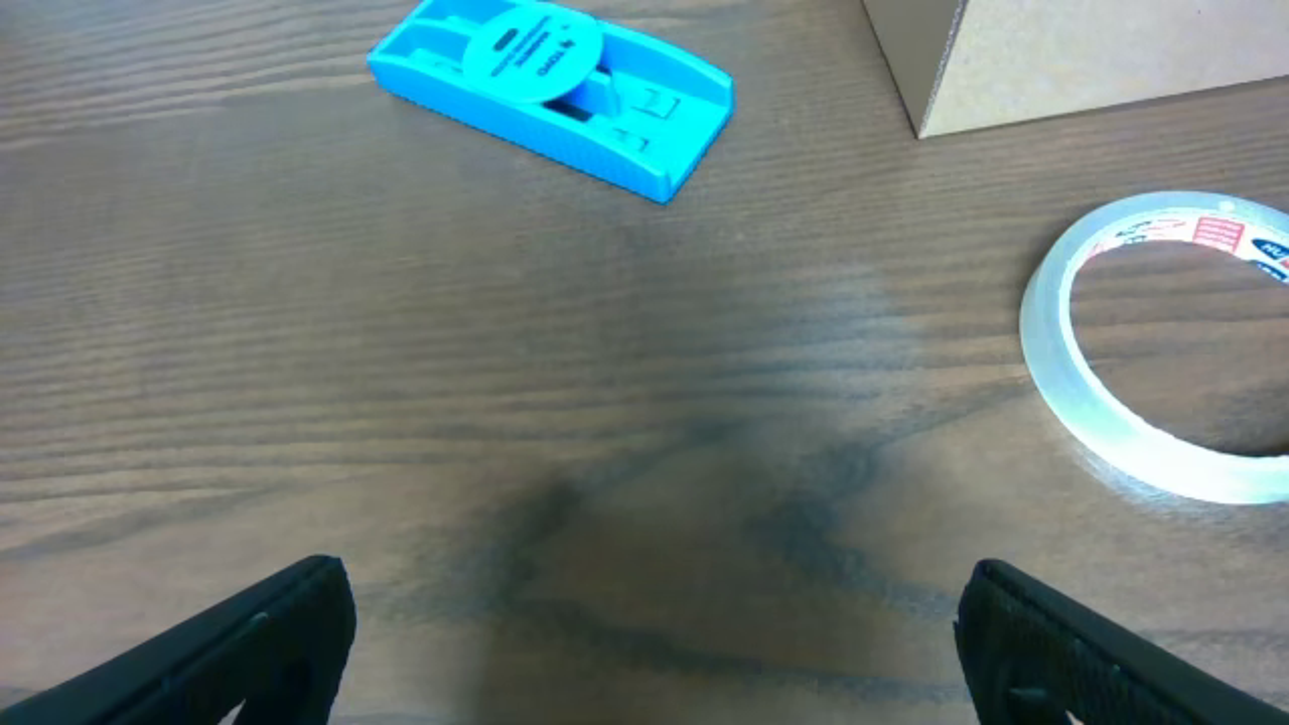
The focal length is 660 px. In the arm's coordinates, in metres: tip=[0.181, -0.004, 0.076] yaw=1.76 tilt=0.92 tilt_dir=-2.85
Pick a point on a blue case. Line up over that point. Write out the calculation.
Blue case: at (534, 71)
Spot straight below the gripper: (685, 636)
Gap right in the image ≈ -0.050 m
Gap up in the image ≈ 0.188 m
Image right, in the arm's axes = (cos(yaw), sin(yaw)) = (cos(1.76), sin(1.76)) = (-0.188, 0.982)
Image up, in the arm's axes = (-sin(yaw), cos(yaw)) = (-0.982, -0.188)
Move = gap right × image right + gap up × image up = -0.050 × (-0.188, 0.982) + 0.188 × (-0.982, -0.188) = (-0.175, -0.084) m
New position = tip + move = (0.181, -0.004) + (-0.175, -0.084) = (0.006, -0.088) m
Length of the move = √((-0.175)² + (-0.084)²) = 0.194 m
Lined up already (within 0.02 m)? 0.194 ≥ 0.02, so no
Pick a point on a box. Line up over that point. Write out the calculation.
Box: at (999, 61)
Spot straight below the gripper: (685, 636)
Gap right in the image ≈ 0.107 m
Gap up in the image ≈ 0.173 m
Image right, in the arm's axes = (cos(yaw), sin(yaw)) = (cos(1.76), sin(1.76)) = (-0.188, 0.982)
Image up, in the arm's axes = (-sin(yaw), cos(yaw)) = (-0.982, -0.188)
Move = gap right × image right + gap up × image up = 0.107 × (-0.188, 0.982) + 0.173 × (-0.982, -0.188) = (-0.190, 0.073) m
New position = tip + move = (0.181, -0.004) + (-0.190, 0.073) = (-0.009, 0.069) m
Length of the move = √((-0.190)² + 0.073²) = 0.204 m
Lined up already (within 0.02 m)? 0.204 ≥ 0.02, so no
